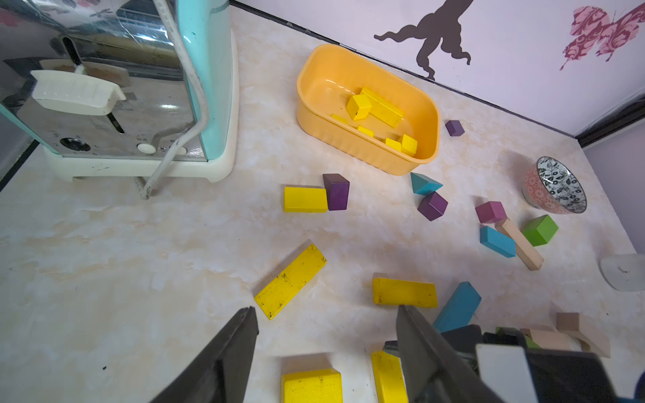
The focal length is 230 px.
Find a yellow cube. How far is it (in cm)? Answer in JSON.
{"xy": [314, 387], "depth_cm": 21.9}
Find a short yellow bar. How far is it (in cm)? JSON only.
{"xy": [393, 291], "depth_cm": 29.5}
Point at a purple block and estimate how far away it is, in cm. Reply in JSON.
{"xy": [433, 205], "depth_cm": 35.8}
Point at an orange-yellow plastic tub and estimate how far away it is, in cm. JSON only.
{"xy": [337, 72], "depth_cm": 42.1}
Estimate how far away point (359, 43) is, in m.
0.538
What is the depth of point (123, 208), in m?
0.255
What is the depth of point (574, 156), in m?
0.625
